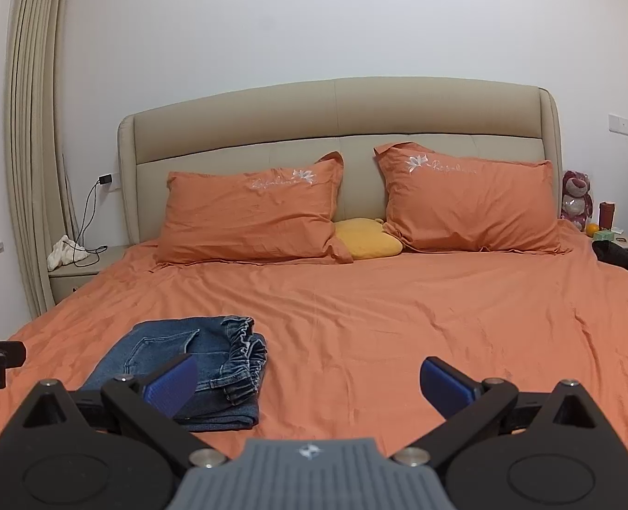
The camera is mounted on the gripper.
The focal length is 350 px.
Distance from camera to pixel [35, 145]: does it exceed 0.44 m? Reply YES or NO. YES
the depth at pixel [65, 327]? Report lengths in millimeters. 671 mm
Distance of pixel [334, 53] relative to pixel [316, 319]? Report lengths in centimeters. 103.4 cm
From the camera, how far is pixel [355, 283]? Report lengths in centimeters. 86.2 cm
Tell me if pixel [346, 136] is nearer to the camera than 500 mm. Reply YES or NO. NO
